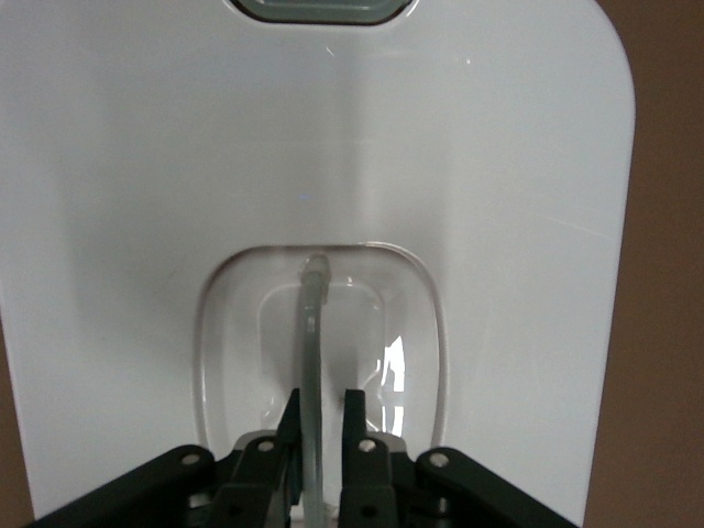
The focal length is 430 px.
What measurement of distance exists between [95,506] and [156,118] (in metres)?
0.115

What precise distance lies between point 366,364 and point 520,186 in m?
0.088

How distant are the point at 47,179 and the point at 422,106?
0.131 meters

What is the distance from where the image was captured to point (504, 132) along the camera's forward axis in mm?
151

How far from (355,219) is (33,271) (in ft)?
0.385

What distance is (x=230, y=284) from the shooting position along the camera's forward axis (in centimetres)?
16.1

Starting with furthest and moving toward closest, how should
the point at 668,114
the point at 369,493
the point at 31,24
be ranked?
1. the point at 668,114
2. the point at 31,24
3. the point at 369,493

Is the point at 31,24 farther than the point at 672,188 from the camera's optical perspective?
No

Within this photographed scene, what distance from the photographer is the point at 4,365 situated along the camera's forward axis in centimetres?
15.9

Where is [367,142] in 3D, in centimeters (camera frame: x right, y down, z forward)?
(0.4, -4.4, 14.9)

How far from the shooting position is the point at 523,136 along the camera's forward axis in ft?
0.497

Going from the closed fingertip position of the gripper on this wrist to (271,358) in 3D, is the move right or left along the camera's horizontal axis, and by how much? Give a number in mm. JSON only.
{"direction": "left", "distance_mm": 23}

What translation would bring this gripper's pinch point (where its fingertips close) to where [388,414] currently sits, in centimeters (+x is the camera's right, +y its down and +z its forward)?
(2.4, -0.2, 1.1)

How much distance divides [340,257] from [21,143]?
114 millimetres

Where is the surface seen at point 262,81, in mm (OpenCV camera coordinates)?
(-31, -63, 142)

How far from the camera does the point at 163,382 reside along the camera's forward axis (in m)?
0.165

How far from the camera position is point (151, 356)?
16.2 centimetres

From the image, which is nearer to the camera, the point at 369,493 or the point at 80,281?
the point at 369,493

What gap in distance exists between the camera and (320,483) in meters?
0.145

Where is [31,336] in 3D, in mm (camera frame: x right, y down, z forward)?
(-120, 25, 157)

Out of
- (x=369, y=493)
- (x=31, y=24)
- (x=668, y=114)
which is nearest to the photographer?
(x=369, y=493)

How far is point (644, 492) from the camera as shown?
0.367m

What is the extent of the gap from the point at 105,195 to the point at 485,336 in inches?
5.90

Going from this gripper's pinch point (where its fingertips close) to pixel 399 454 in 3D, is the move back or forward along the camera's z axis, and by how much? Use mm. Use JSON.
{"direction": "back", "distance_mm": 45}

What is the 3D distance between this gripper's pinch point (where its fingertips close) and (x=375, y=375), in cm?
2.7

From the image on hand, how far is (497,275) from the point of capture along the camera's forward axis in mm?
163
